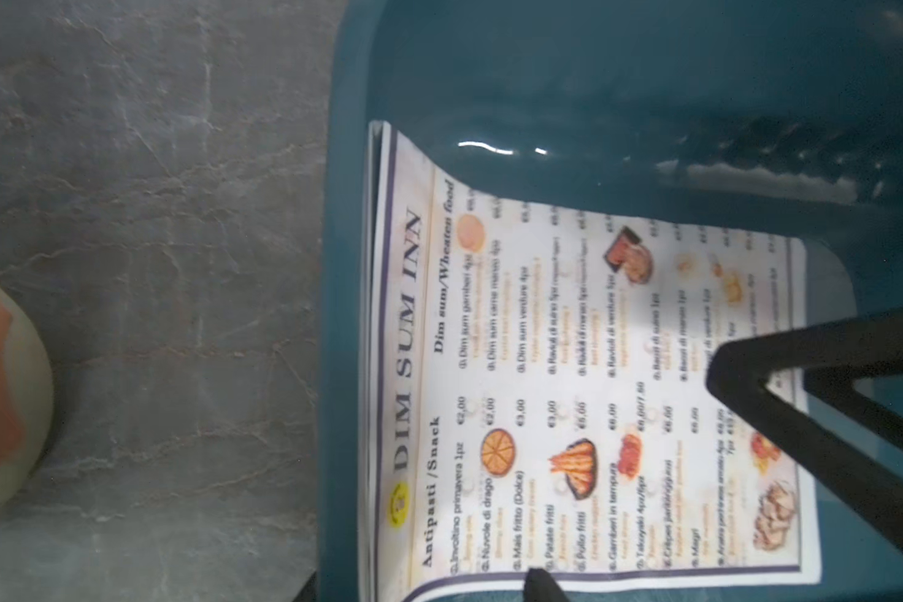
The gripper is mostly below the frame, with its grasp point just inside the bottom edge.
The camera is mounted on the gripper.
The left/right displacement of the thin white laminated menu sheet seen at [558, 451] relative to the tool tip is 0.047 metres to the right.
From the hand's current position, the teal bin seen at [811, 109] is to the right.
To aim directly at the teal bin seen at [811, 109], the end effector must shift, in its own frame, up.
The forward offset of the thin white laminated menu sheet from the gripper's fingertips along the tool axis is 0.056 metres.
